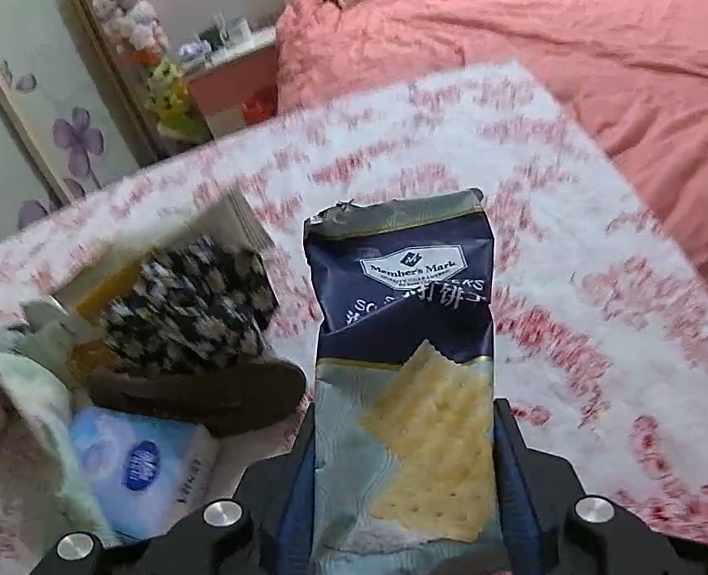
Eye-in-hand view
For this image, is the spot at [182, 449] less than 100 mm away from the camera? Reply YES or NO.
NO
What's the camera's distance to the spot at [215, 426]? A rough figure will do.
192 mm
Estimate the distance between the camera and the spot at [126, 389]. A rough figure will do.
197 mm
